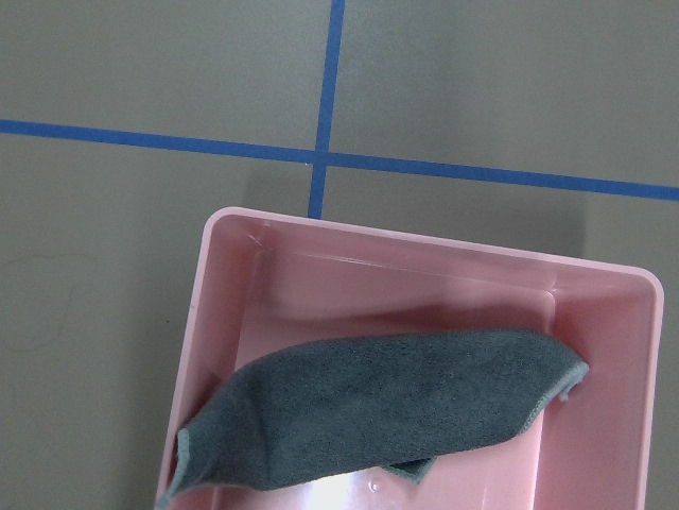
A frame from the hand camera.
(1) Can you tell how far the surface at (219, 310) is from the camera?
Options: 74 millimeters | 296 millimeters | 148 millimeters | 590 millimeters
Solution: 296 millimeters
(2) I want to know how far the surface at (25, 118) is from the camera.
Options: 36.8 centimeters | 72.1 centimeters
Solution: 36.8 centimeters
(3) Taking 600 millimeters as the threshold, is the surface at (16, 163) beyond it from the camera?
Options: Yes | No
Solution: No
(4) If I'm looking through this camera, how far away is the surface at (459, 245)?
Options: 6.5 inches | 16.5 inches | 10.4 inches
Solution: 10.4 inches
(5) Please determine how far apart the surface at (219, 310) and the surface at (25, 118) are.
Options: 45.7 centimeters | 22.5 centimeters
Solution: 22.5 centimeters
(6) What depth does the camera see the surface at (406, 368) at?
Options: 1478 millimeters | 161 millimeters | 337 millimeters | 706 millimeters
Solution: 337 millimeters
